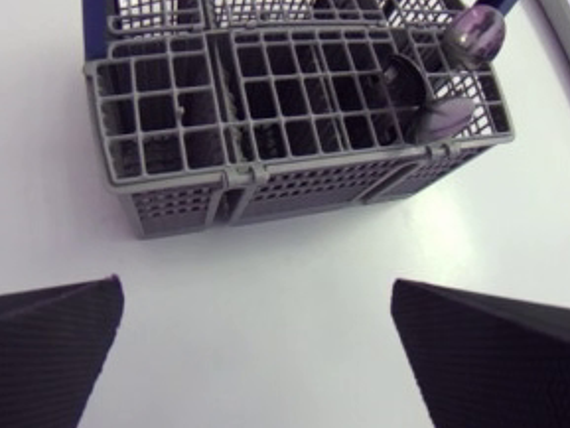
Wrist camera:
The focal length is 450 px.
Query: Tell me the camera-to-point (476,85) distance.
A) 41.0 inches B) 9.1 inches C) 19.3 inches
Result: B)
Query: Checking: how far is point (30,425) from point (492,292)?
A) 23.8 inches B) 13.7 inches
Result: B)
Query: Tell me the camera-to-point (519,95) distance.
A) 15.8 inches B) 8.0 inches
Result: A)
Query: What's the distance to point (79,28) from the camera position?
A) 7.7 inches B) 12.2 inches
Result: B)
